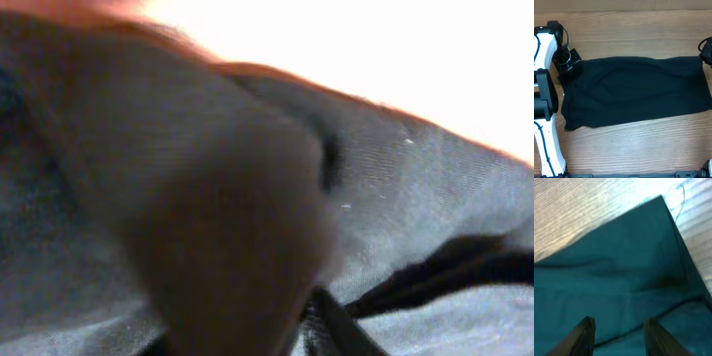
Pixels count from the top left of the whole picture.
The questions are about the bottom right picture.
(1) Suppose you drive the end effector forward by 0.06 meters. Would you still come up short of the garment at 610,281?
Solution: yes
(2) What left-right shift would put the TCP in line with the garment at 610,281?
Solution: 0.012 meters to the left
